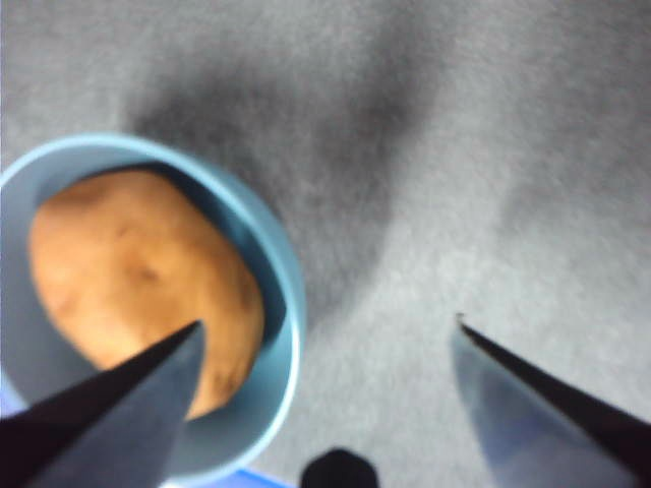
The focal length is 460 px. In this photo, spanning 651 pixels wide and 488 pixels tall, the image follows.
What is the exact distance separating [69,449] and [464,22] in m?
0.160

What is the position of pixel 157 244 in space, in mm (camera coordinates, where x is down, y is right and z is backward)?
(1, -57, -149)

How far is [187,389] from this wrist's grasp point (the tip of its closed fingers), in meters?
0.042

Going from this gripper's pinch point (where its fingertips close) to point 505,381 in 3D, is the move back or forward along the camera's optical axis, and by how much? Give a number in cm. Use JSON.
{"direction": "back", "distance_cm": 3.2}

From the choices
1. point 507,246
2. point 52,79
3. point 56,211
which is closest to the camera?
point 56,211

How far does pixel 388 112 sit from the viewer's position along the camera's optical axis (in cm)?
16.8

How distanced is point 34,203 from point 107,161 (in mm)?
30

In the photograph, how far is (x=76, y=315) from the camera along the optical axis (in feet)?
0.477

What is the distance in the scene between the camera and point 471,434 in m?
0.196

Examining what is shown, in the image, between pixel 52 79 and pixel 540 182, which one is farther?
pixel 52 79

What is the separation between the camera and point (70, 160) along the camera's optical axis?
0.490 ft

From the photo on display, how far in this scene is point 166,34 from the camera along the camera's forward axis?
0.179 meters

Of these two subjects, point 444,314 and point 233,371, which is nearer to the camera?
point 233,371

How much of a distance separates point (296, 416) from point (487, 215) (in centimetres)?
12.6

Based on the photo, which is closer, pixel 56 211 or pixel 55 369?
pixel 56 211

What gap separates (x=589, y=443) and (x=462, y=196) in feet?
0.352

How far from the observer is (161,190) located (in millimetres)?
157

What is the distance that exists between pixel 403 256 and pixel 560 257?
5.7 centimetres

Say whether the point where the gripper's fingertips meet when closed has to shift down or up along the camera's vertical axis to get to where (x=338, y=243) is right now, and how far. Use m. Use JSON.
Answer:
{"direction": "up", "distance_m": 0.025}

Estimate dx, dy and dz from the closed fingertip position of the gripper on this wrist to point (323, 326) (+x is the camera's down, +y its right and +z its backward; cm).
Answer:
(1.1, -0.4, -6.5)

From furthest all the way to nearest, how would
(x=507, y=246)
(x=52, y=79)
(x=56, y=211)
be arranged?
(x=52, y=79)
(x=507, y=246)
(x=56, y=211)

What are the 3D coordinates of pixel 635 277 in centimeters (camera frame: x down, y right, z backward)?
(1.2, 10.8, -16.5)

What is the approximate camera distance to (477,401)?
115 millimetres

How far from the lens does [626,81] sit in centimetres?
14.9

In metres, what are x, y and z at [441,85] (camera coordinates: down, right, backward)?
(-0.055, 0.038, -0.162)

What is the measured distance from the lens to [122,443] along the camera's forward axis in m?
0.087

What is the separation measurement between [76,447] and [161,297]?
0.253ft
